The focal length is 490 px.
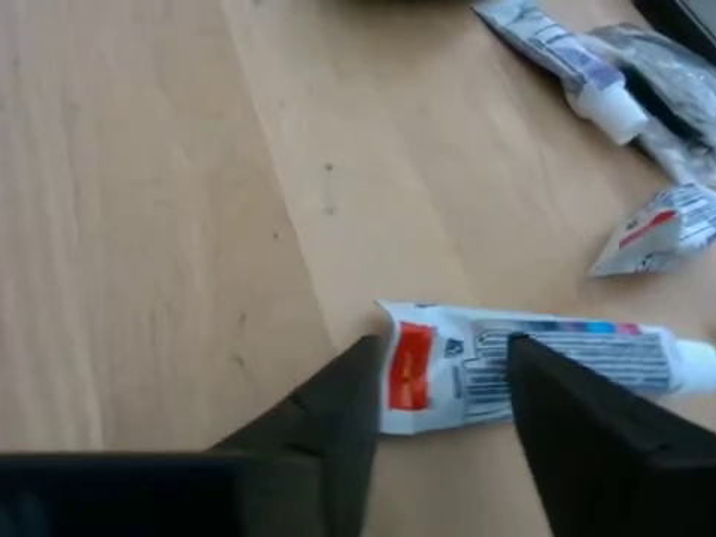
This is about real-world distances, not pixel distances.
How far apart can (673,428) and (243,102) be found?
0.12 meters

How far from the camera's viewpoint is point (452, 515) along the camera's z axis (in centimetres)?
9.5

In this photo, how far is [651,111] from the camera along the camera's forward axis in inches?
8.02

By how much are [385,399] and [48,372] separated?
0.06 metres

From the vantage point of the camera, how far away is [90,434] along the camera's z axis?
0.266 feet

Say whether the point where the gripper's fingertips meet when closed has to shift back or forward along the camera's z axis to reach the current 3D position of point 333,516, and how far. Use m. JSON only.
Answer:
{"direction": "back", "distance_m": 0.045}

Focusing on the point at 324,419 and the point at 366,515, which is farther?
the point at 366,515

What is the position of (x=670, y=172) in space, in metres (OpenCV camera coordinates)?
(0.138, -0.043, 0.201)

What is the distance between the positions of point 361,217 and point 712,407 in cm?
12.3

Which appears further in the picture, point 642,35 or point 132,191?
point 642,35

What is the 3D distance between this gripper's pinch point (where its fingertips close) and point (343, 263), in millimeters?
31

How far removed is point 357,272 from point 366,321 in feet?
0.04

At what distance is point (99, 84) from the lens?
11.7cm

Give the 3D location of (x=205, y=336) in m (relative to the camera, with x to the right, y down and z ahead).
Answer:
(-0.029, 0.013, 0.096)

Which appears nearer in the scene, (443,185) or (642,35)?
(443,185)

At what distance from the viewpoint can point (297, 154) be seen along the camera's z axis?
129mm

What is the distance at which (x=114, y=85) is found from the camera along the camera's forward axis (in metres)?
0.12

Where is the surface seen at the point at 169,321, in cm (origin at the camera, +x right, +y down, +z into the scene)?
(-3.6, 1.0, 9.5)

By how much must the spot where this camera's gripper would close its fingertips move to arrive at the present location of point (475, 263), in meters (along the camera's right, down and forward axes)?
(0.014, -0.021, 0.024)

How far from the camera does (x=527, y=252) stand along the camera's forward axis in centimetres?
14.2

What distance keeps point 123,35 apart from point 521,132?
130 millimetres

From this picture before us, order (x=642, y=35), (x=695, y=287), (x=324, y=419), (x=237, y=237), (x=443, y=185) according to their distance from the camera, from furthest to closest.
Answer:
(x=642, y=35)
(x=695, y=287)
(x=443, y=185)
(x=237, y=237)
(x=324, y=419)

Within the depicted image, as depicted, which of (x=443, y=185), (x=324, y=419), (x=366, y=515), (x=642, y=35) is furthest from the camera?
(x=642, y=35)

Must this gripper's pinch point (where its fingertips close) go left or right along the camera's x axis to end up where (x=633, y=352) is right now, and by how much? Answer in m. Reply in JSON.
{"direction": "right", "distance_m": 0.049}

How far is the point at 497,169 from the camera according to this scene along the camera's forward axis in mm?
157

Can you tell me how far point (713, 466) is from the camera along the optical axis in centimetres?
4.3
